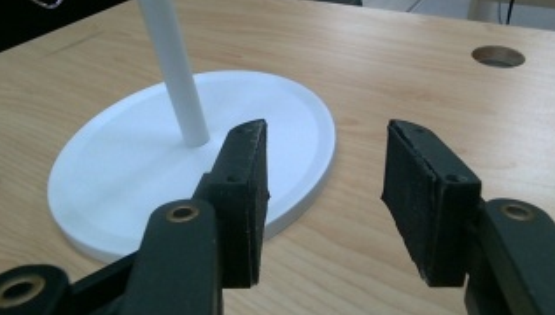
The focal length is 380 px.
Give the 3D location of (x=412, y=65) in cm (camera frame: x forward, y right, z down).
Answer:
(36.3, 13.3, -9.1)

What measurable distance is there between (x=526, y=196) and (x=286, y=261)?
153 millimetres

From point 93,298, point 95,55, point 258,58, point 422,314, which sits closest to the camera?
point 93,298

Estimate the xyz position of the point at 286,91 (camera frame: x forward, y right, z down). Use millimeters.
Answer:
(328, 8, -57)

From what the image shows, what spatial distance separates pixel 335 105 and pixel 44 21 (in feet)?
3.868

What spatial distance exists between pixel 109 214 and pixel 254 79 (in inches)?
6.71

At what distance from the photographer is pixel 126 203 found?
0.251m

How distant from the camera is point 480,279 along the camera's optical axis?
0.237ft

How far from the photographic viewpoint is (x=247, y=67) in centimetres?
39.5

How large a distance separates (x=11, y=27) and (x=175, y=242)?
1322 mm

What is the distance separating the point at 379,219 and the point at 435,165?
0.156 m

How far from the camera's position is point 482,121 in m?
0.285

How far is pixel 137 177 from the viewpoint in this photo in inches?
10.62

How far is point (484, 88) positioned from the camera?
1.046 feet

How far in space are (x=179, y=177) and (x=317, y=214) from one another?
0.098 metres

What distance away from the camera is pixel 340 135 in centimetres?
29.4

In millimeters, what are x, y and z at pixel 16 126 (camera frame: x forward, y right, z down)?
(360, -236, -28)

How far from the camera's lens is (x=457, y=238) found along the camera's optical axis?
3.02 inches

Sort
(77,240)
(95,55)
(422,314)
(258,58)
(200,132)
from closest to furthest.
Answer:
(422,314), (77,240), (200,132), (258,58), (95,55)

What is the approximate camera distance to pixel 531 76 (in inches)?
12.77

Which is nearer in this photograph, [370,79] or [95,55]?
[370,79]

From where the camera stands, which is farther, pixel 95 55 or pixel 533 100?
pixel 95 55
